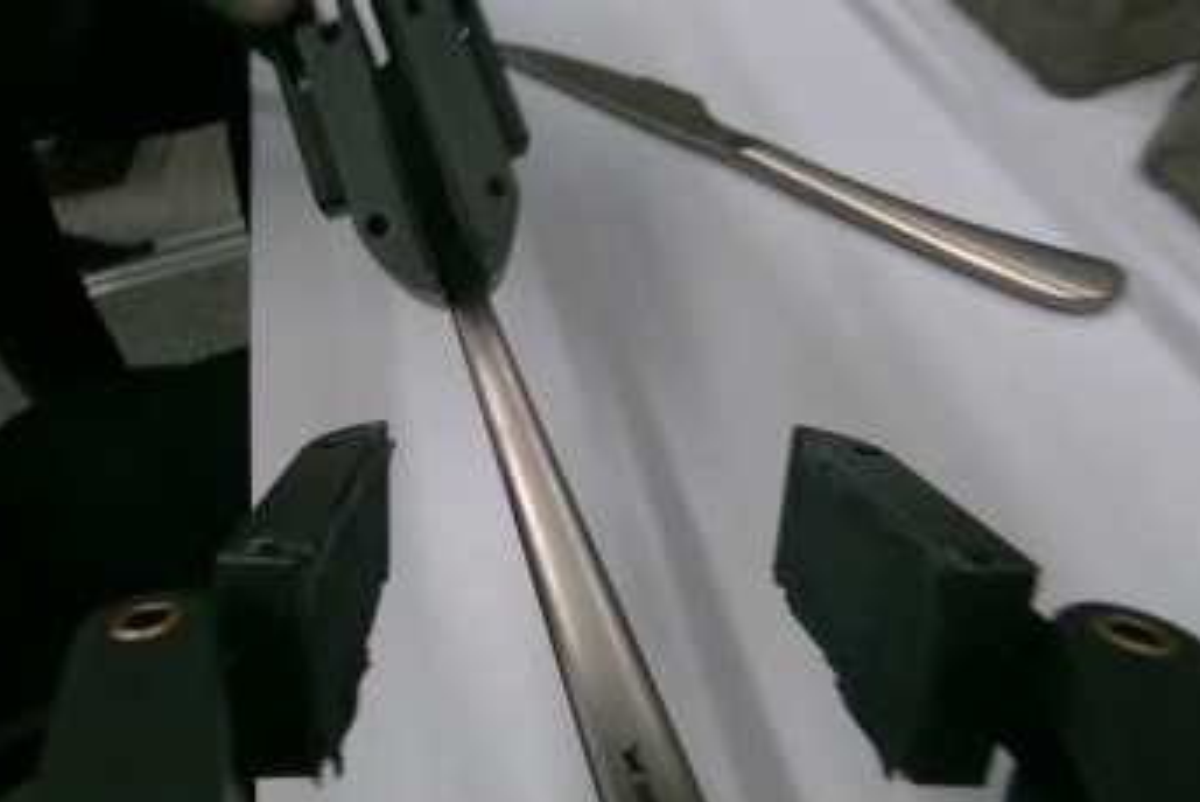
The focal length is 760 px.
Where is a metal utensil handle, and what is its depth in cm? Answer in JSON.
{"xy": [1058, 278], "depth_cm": 19.3}
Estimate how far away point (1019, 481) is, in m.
0.171
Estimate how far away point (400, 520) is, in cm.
19.5
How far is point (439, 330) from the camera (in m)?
0.227
